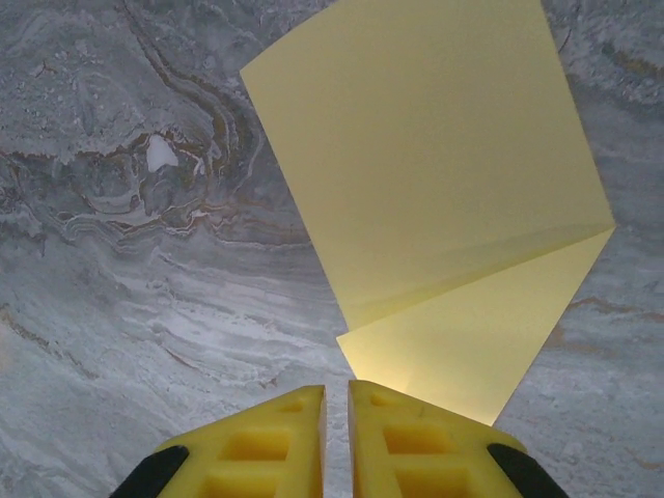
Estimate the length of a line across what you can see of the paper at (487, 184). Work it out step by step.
Actual size ≈ 10.4 cm
Endpoints: (315, 247), (588, 148)
Size in pixels = √((588 - 315)² + (247 - 148)²) = 290 px
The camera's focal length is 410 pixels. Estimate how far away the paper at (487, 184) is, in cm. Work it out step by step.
Distance = focal length · actual size / size in pixels = 410 · 10.4 / 290 = 14.7 cm
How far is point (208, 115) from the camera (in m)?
0.186
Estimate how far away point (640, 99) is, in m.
0.117
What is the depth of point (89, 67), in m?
0.214
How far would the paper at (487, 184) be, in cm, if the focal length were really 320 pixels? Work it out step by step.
Distance = focal length · actual size / size in pixels = 320 · 10.4 / 290 = 11.5 cm
